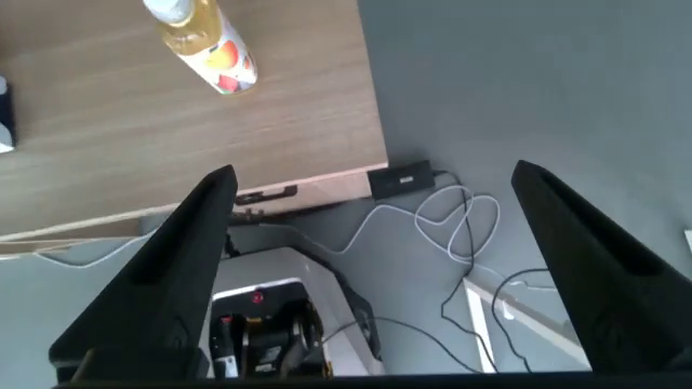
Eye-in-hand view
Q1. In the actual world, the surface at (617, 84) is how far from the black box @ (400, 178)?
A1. 79.2 cm

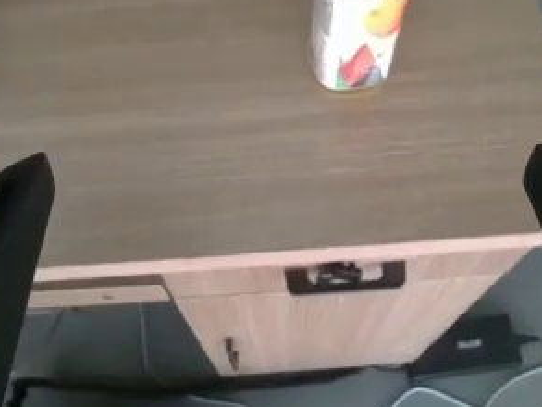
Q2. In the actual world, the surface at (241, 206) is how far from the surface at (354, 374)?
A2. 78.0 cm

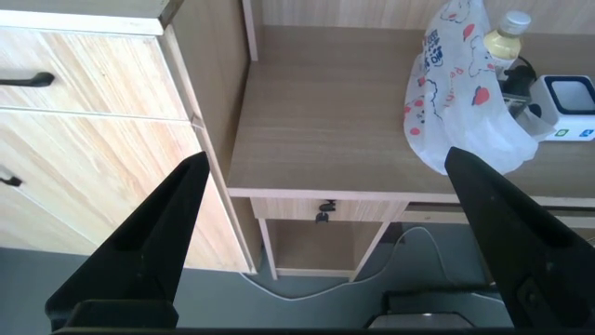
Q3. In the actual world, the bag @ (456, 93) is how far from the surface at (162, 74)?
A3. 42.1 cm

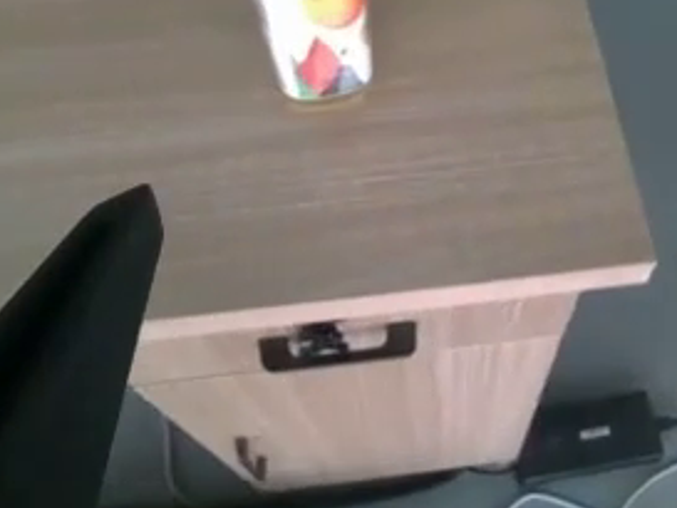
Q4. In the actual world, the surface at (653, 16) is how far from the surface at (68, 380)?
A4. 154.0 cm

